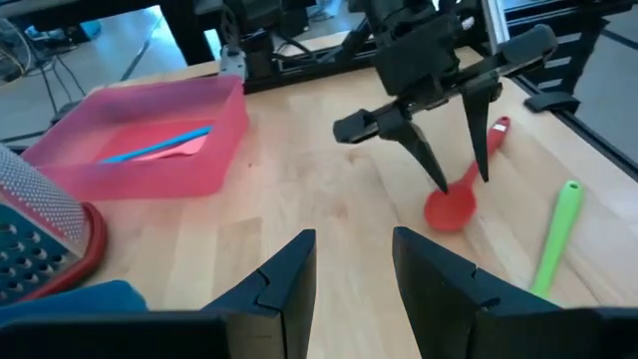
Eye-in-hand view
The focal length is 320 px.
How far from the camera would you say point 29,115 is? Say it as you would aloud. Two thousand six hundred seventy-six millimetres.
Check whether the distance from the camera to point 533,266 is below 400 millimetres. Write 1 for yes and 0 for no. 1
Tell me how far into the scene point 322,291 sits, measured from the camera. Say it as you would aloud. Two hundred eighty-one millimetres.
